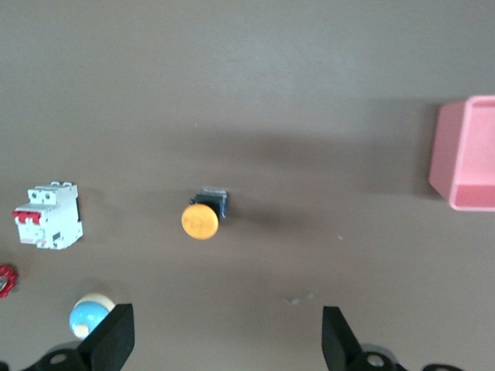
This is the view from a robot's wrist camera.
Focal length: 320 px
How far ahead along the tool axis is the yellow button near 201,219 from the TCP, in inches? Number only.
7.1
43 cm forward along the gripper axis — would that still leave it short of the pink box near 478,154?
no
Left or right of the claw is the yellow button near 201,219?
left
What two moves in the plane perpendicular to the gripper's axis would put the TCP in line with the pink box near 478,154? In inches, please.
right: 10.7 / up: 3.4
